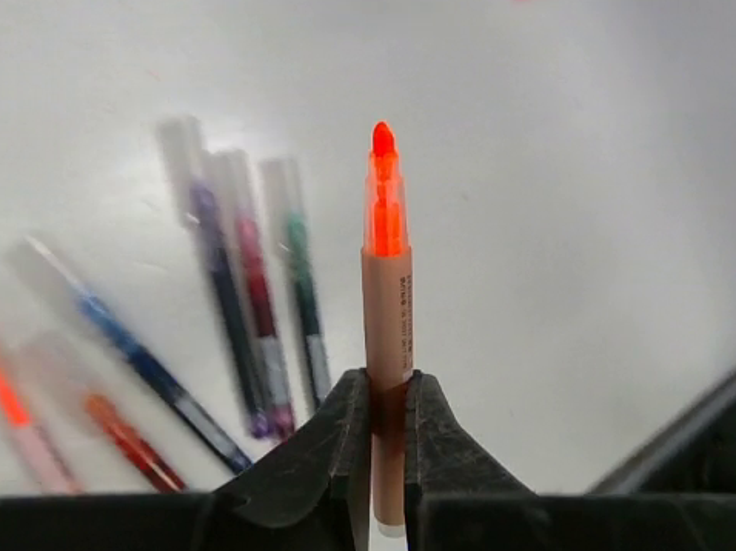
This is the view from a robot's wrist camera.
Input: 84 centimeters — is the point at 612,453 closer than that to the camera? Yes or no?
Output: yes
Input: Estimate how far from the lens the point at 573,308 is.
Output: 37.7 centimeters
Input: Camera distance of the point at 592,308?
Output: 38.6 centimeters
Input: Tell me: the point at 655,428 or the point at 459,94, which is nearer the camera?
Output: the point at 459,94
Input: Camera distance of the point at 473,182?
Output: 34.1 centimeters
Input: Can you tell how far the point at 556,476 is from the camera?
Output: 36.3 centimeters
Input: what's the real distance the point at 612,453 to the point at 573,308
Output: 10.6 centimeters
